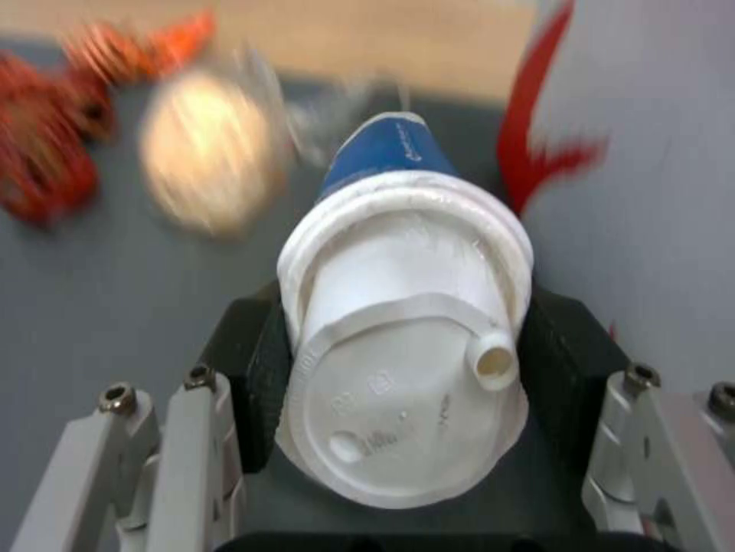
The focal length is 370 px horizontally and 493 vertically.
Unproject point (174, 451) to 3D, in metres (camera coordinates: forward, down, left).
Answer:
(0.066, 0.024, 0.035)

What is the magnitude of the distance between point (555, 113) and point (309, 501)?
0.561 ft

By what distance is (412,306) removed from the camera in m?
0.087

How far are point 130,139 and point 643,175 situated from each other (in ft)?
0.977

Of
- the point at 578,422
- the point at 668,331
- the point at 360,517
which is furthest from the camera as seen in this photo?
the point at 360,517

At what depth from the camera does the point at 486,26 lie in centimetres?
43.9

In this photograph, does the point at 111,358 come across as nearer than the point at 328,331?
No

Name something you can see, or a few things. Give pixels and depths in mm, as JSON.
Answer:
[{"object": "cup", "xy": [405, 308], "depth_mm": 87}]

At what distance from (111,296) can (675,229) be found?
234 mm

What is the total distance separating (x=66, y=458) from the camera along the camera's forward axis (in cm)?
6.5

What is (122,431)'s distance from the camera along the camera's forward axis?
7.2 cm

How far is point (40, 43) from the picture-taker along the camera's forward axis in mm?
331

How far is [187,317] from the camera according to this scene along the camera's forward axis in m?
0.182

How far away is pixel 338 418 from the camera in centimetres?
10.0

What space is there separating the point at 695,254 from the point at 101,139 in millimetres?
327

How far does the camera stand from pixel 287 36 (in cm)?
37.7

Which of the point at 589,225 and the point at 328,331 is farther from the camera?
the point at 589,225

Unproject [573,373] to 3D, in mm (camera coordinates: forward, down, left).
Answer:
(86, 17, -48)
